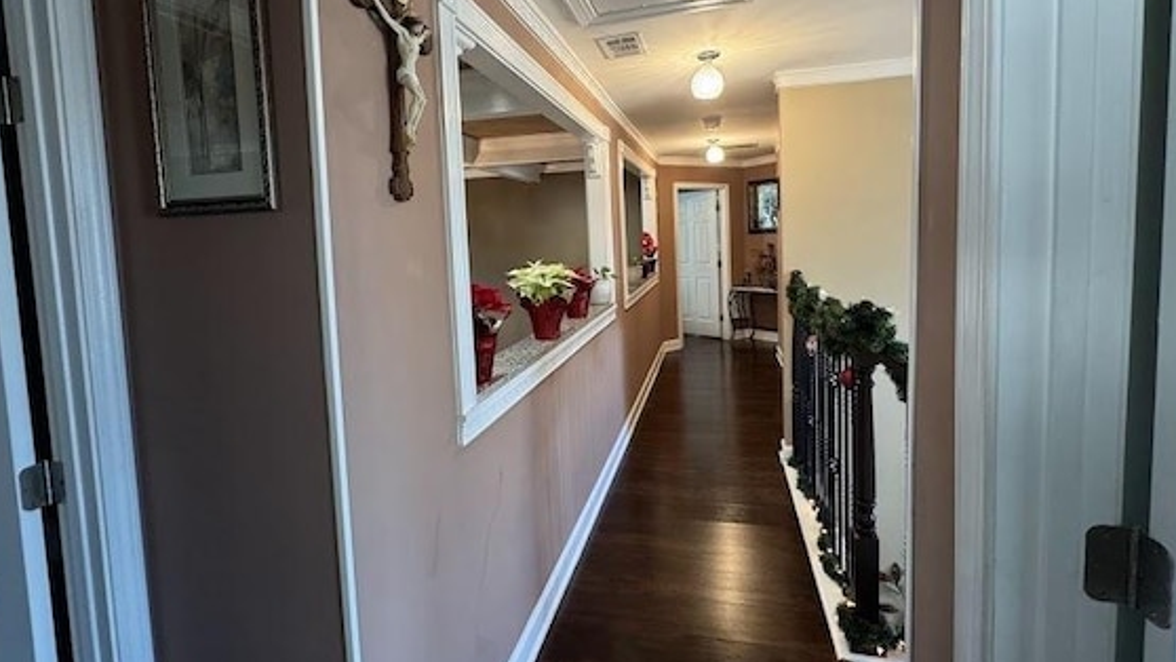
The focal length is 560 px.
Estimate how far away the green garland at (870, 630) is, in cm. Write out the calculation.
Opposite edges: (837, 624), (904, 639)
Real span ≈ 23.7 cm
Span in pixels = √((904 − 837)² + (639 − 624)²) = 69 px
Depth = focal length × real span ÷ span in pixels = 560 × 23.7 ÷ 69 = 192.3 cm
